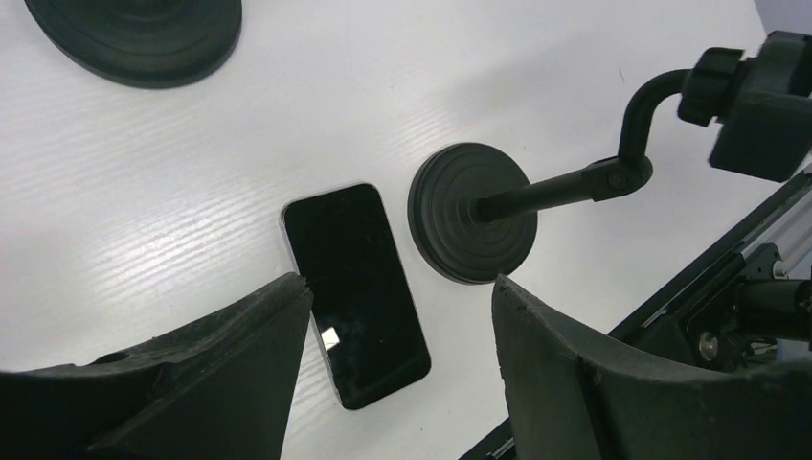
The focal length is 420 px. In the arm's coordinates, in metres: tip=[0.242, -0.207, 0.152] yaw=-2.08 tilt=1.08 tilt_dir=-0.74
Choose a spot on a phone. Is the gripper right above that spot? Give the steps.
Phone: pixel (336, 224)
Going straight down, the gripper lands at: (323, 286)
Gap right in the image: about 0.007 m
Gap up in the image: about 0.041 m
Image right, in the arm's axes = (cos(yaw), sin(yaw)) = (cos(-2.08), sin(-2.08)) = (-0.487, -0.873)
Image up, in the arm's axes = (-sin(yaw), cos(yaw)) = (0.873, -0.487)
Move = gap right * image right + gap up * image up = 0.007 * (-0.487, -0.873) + 0.041 * (0.873, -0.487) = (0.032, -0.026) m
New position = tip + move = (0.242, -0.207) + (0.032, -0.026) = (0.274, -0.233) m
Distance to move = sqrt(0.032^2 + (-0.026)^2) = 0.041 m
Lined up (within 0.02 m)? 0.041 >= 0.02, so no
